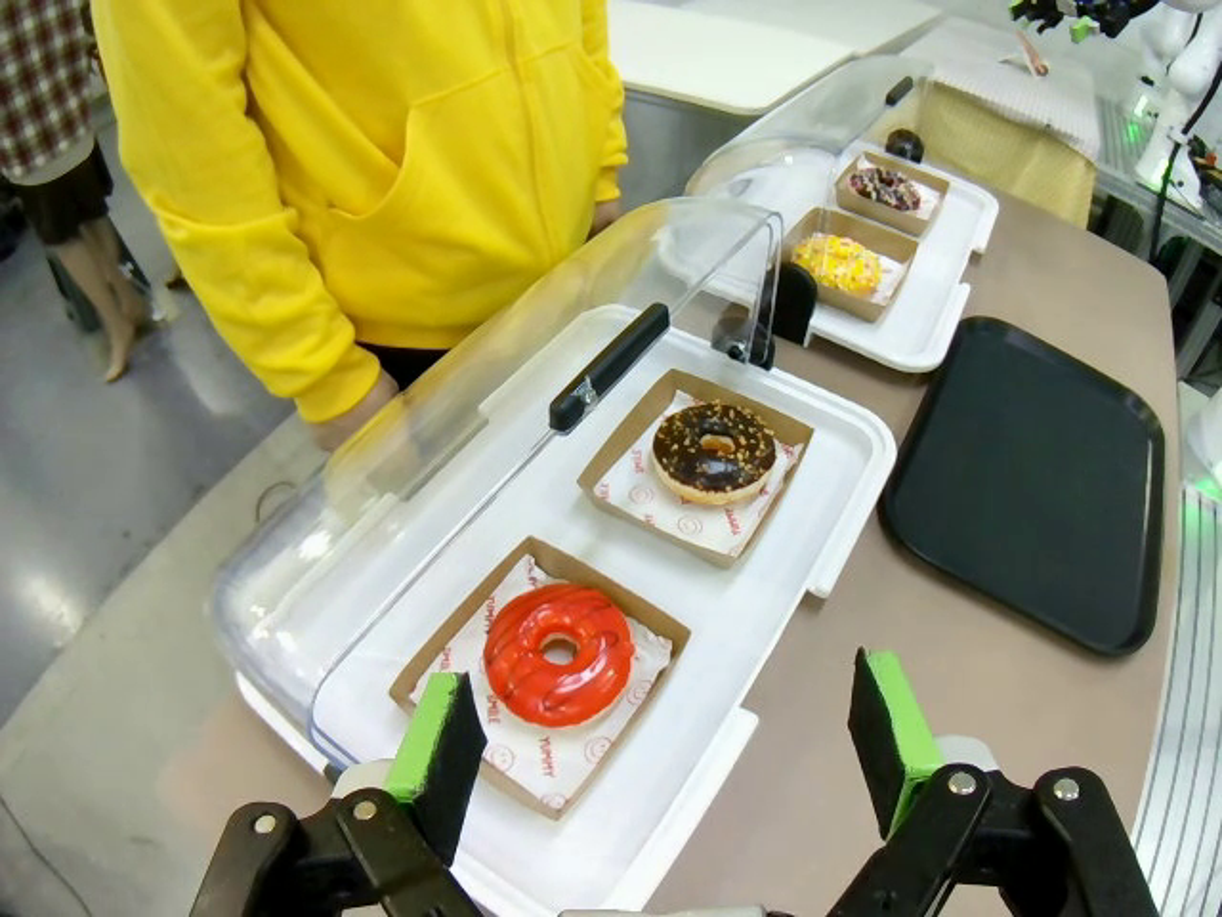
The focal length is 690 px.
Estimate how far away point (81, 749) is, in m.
1.172
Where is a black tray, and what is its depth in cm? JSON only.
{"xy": [1024, 488], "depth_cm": 52.8}
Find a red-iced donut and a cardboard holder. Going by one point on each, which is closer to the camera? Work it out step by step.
Red-iced donut: at (548, 692), depth ~ 38.4 cm
Cardboard holder: at (791, 430), depth ~ 53.9 cm
Comparison: 38.4 < 53.9
Closer to the camera: red-iced donut
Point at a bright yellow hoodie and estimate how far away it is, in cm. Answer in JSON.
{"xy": [367, 170], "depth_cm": 47.1}
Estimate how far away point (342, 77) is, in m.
0.415
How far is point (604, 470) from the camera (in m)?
0.516
